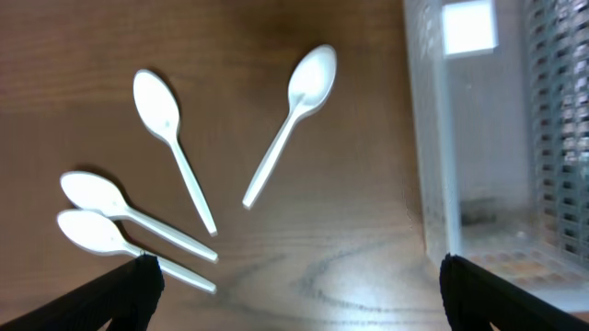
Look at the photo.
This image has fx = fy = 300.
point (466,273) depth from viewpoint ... 8.0 cm
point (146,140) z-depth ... 29.9 cm
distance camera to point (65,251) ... 31.1 cm
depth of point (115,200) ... 29.8 cm
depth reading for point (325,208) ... 29.4 cm
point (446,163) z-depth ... 28.3 cm
